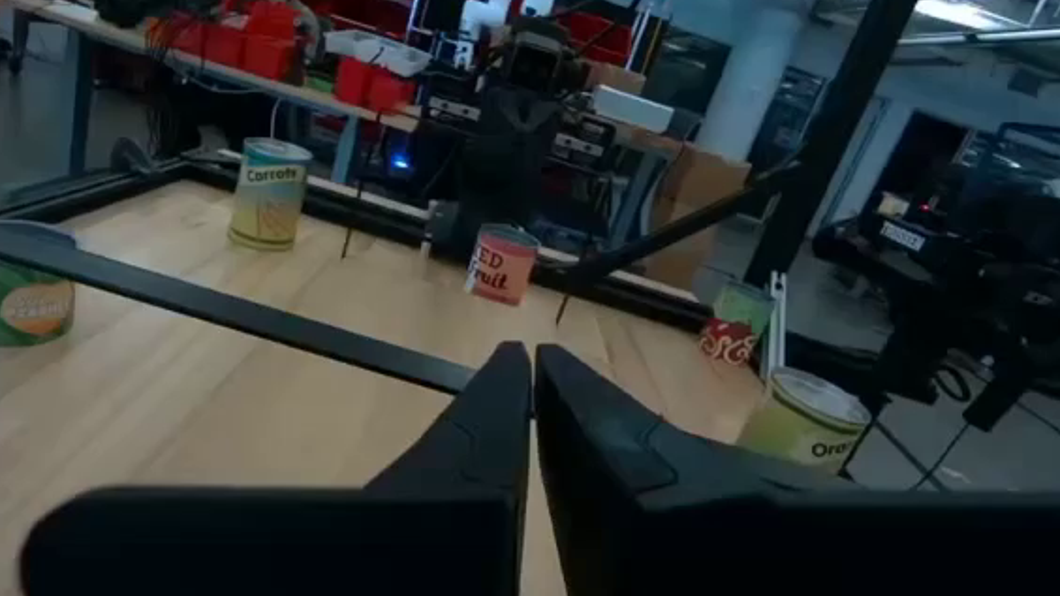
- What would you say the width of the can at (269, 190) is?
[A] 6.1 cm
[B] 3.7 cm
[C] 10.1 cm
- [A] 6.1 cm
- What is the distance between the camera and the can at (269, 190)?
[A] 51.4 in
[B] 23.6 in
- [B] 23.6 in
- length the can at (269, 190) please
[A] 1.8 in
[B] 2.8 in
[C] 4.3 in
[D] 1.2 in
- [C] 4.3 in
